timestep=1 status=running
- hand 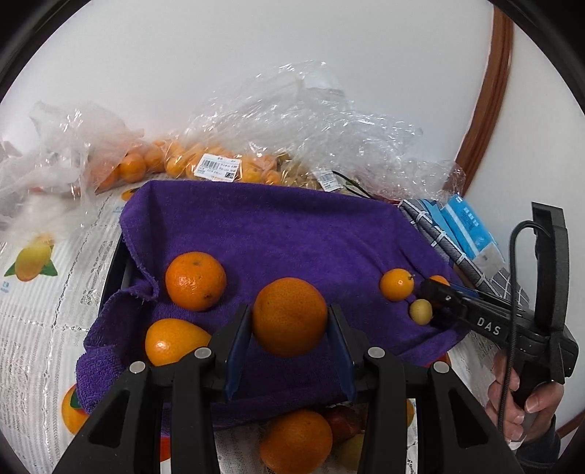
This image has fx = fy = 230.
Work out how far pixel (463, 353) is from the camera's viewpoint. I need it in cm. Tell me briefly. Close to 17.5 cm.
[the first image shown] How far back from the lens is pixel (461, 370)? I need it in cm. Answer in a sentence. It's about 15.9 cm away.
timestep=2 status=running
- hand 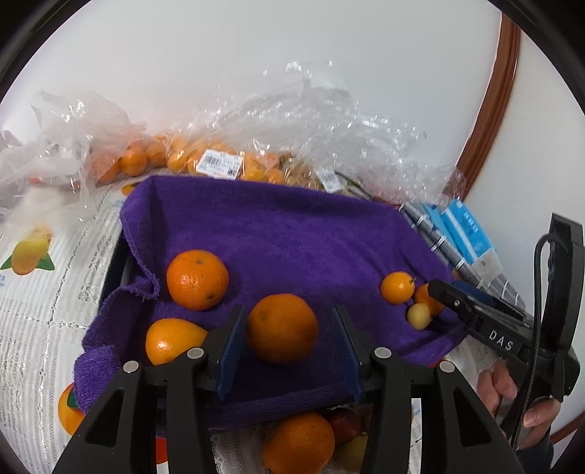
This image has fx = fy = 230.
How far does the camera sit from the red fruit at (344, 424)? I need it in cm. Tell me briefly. Close to 9.6 cm.
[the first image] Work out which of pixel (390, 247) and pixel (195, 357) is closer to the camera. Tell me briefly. Looks like pixel (195, 357).
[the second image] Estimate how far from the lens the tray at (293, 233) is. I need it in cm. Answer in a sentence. That's 23.8 cm.
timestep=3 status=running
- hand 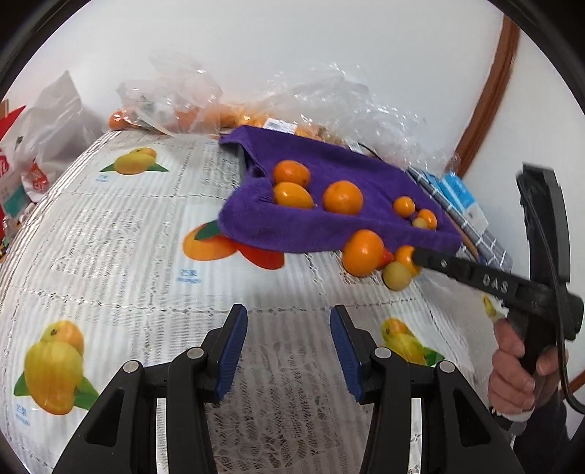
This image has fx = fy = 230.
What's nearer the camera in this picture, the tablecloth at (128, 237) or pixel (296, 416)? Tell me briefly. Looks like pixel (296, 416).
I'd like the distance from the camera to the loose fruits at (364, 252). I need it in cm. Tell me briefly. About 17.4 cm.
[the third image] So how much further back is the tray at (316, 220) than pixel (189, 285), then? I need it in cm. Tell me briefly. Around 3.5 cm, I think.
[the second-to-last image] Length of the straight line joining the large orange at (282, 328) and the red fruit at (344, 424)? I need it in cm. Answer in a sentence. It comes to 6.9 cm.
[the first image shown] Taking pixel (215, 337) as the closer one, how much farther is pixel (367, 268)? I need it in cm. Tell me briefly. 13.6 cm, approximately.
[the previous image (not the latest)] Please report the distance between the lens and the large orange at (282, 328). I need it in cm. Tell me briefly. Around 11.3 cm.
